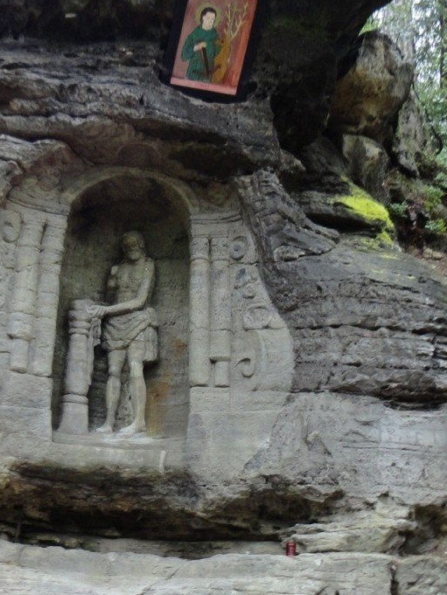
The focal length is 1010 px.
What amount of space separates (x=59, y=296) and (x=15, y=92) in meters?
1.99

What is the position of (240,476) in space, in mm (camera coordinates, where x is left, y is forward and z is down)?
(-135, 8592, 1497)

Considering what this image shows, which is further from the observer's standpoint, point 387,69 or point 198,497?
point 387,69

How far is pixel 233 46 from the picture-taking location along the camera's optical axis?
9728mm

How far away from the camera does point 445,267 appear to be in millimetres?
11706

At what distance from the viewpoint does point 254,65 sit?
9987mm

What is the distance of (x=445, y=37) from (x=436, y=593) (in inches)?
604

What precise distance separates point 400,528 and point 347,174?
4.70m

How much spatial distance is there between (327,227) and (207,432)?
2551 millimetres

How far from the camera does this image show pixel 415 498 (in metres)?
8.39

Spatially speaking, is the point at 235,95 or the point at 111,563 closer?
the point at 111,563

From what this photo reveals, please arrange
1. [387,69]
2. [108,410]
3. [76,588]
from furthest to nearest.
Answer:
[387,69]
[108,410]
[76,588]

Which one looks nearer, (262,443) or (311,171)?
(262,443)

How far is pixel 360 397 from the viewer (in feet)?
28.8

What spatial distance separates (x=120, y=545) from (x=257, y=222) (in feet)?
10.6

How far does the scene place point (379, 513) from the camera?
27.3 ft

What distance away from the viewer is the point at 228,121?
9.63 meters

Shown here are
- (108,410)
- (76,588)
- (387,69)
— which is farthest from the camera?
(387,69)

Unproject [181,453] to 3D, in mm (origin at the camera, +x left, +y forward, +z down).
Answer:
(372, 8825, 1354)

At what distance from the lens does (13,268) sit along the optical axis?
8.90 m

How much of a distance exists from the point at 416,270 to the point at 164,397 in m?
2.60

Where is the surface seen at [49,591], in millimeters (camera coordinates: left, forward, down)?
(1346, 7787, 2275)

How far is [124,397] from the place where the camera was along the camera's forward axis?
9.48 meters
